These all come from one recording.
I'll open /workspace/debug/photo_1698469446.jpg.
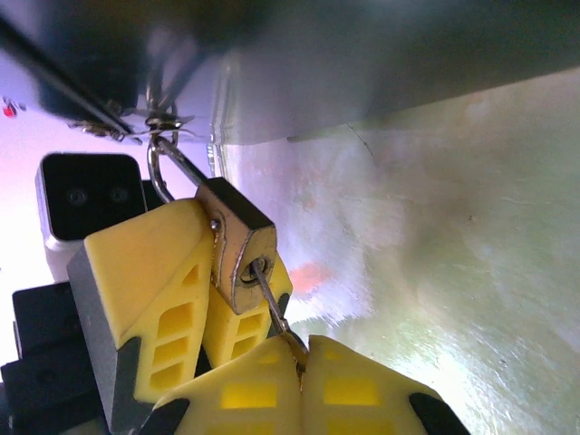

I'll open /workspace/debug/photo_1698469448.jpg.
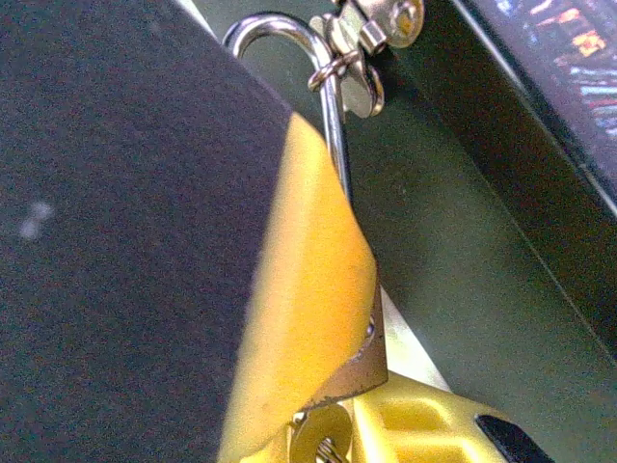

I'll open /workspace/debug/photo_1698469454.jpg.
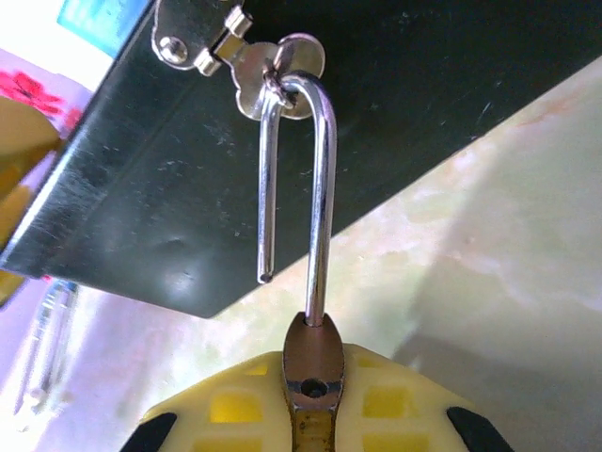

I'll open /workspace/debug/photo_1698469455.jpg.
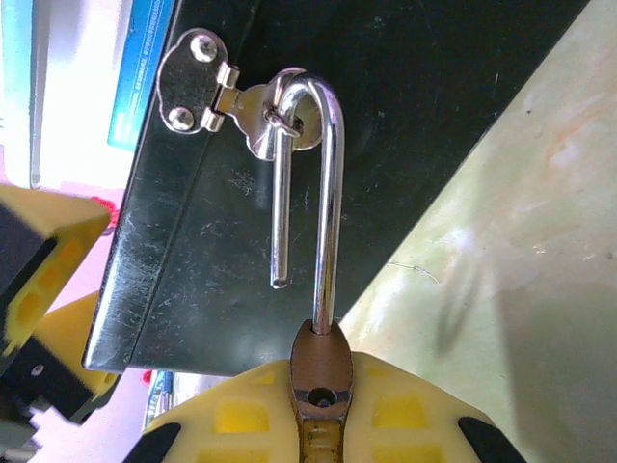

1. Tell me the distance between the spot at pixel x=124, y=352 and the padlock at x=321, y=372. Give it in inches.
The distance is about 3.9 in.
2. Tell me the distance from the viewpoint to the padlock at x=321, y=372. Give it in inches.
I'd estimate 3.0 in.
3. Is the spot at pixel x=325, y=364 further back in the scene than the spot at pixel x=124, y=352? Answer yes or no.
No.
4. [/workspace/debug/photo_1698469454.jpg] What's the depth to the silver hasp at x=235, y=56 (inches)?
Its depth is about 3.2 in.
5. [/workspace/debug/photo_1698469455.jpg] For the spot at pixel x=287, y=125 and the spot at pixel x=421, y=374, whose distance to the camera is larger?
It's the spot at pixel x=421, y=374.
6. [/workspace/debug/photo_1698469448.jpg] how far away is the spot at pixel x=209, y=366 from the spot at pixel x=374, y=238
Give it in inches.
They're about 4.3 in apart.
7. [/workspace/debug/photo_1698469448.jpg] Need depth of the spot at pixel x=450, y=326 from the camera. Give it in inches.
Maybe 5.0 in.
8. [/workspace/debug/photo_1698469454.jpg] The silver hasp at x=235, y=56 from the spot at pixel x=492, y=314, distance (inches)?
Around 3.3 in, point to point.
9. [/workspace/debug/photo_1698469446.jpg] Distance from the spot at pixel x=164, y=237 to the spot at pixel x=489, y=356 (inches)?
Around 3.4 in.
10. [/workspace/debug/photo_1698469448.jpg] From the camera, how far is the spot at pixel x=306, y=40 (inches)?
Approximately 3.1 in.
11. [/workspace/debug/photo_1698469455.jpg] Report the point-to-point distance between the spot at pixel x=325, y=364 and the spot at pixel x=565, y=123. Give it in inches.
About 3.1 in, straight-line.
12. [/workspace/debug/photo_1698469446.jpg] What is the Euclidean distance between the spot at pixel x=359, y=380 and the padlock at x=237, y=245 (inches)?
Approximately 1.6 in.
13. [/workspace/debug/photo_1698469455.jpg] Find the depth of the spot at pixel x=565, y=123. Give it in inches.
Depth: 3.4 in.
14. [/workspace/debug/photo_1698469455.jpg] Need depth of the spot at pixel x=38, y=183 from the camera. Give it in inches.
Looks like 12.2 in.
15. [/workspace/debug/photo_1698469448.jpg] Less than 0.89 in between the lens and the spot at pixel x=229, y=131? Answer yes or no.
No.
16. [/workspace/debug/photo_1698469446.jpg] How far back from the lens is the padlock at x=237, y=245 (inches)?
About 3.4 in from the camera.
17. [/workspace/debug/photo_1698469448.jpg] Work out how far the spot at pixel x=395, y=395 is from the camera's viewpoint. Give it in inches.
Depth: 2.8 in.
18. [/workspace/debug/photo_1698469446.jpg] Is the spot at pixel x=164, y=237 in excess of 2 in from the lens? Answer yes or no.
Yes.
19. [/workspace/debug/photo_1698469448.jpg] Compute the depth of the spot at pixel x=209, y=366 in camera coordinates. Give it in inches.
1.2 in, roughly.
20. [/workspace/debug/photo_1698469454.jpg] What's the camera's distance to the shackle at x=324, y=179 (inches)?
It's about 3.1 in away.
